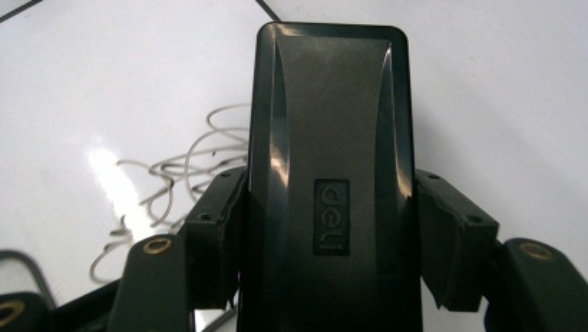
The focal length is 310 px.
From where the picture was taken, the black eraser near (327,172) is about 7.6 cm away.
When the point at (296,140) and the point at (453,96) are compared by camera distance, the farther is the point at (453,96).
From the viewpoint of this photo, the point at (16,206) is 14.4 cm away.
